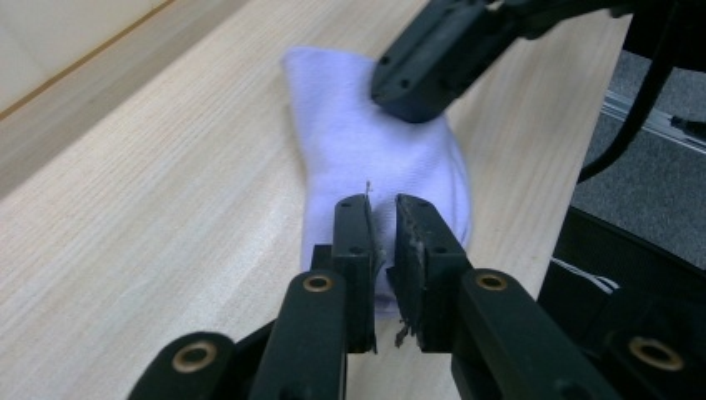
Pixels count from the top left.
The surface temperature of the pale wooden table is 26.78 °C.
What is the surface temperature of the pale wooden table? 26.78 °C
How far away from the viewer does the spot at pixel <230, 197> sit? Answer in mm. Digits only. 133
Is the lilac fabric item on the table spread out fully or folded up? Folded up
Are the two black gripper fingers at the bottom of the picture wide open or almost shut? Almost shut
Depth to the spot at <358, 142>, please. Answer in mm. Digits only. 105
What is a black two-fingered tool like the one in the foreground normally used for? Grasping and holding things
